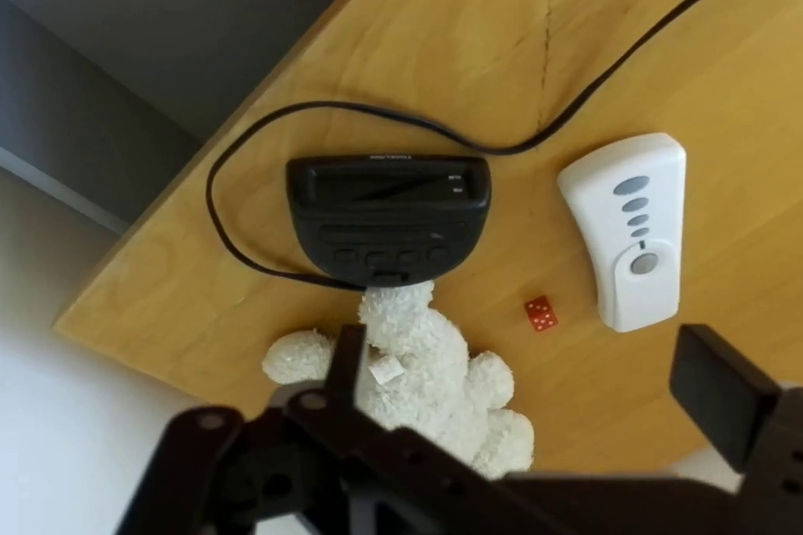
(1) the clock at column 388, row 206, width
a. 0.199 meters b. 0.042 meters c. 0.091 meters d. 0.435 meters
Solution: c
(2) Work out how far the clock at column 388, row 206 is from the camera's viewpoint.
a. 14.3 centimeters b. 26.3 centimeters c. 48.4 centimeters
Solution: b
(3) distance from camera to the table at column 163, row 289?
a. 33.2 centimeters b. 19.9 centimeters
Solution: a
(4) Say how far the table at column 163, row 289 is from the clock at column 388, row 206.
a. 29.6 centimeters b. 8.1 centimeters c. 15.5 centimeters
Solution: c
